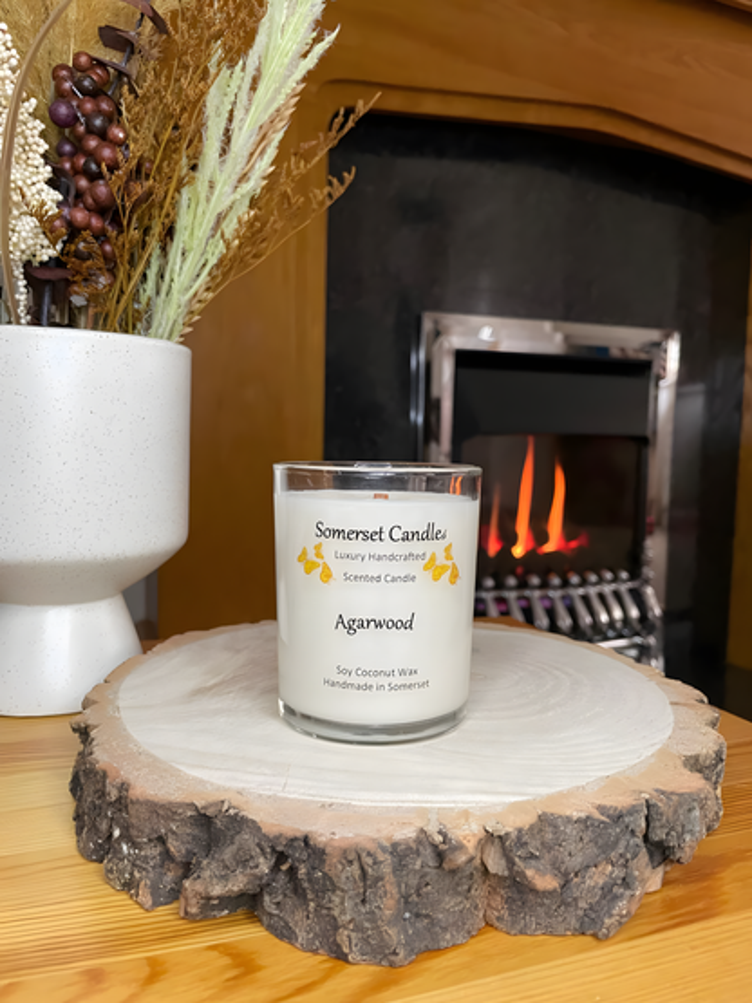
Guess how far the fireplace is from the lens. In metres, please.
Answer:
2.08
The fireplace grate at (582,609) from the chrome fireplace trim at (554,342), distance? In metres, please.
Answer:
0.48
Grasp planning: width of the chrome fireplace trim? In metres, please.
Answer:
0.45
